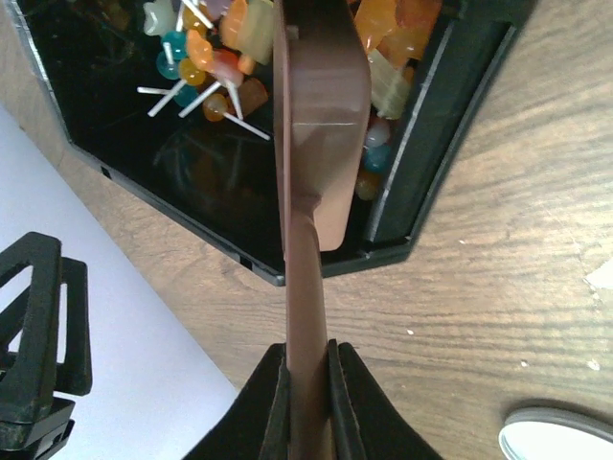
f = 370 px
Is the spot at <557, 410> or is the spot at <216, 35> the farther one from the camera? The spot at <557, 410>.
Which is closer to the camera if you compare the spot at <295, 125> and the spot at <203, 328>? The spot at <295, 125>.
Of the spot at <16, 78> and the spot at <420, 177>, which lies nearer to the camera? The spot at <420, 177>.
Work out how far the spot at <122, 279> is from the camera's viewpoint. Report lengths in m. 0.539 m.
